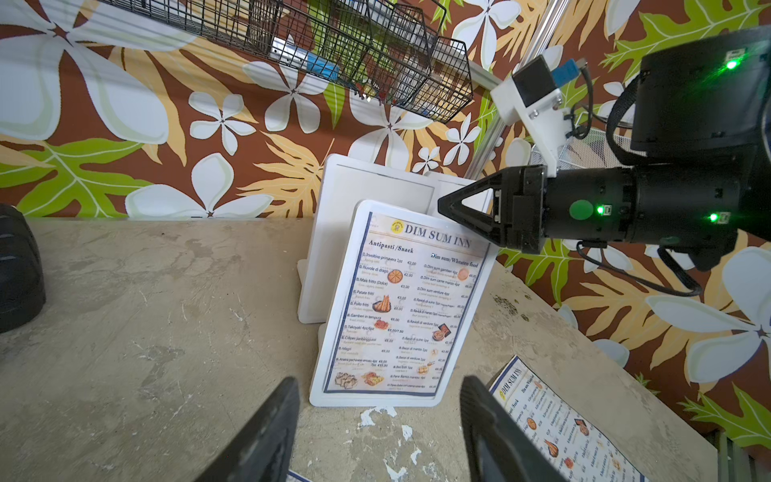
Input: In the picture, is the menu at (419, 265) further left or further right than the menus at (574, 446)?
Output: Left
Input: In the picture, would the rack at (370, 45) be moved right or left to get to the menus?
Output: Right
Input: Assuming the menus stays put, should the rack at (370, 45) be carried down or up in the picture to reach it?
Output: Down
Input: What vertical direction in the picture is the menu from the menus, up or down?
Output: Up
